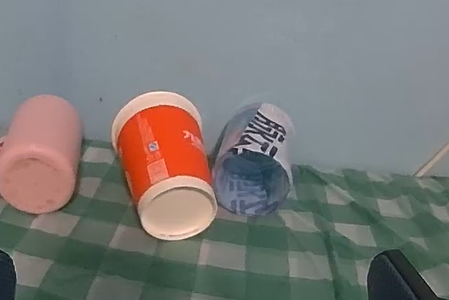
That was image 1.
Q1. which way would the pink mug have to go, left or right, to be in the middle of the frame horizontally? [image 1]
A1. right

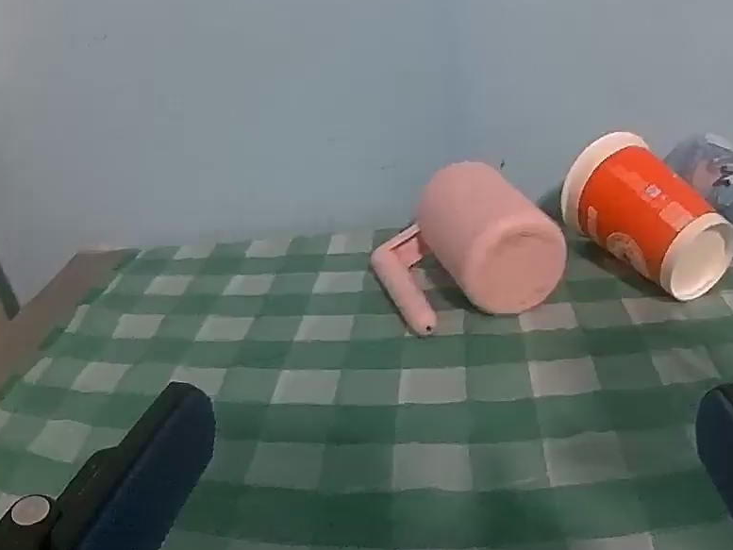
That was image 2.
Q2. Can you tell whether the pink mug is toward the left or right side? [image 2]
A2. right

